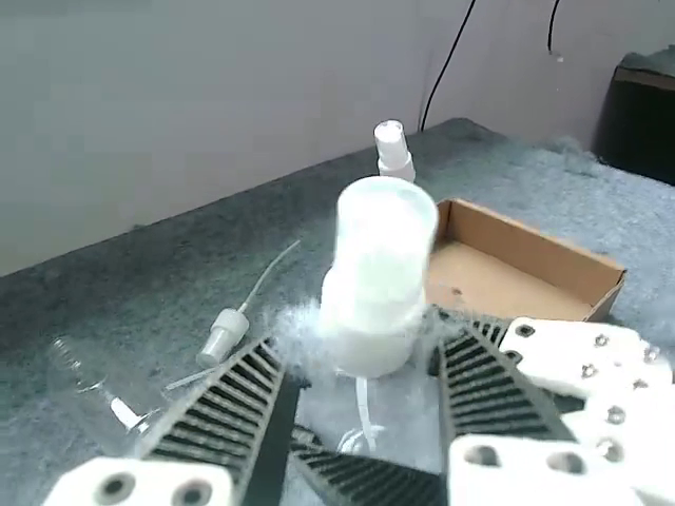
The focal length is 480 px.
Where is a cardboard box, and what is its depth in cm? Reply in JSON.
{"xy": [493, 266], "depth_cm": 42.5}
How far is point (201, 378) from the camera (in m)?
0.32
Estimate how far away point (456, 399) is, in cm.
9.4
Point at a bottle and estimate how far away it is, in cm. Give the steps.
Pixel: (116, 408)
Edge pixels: (73, 420), (118, 364)
Size in pixels = sqrt((118 - 73)^2 + (420 - 364)^2) = 72 px
Physical size ≈ 4.5 cm
Distance = focal length * physical size / size in pixels = 480 * 4.5 / 72 = 30.0 cm
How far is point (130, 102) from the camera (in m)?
0.43
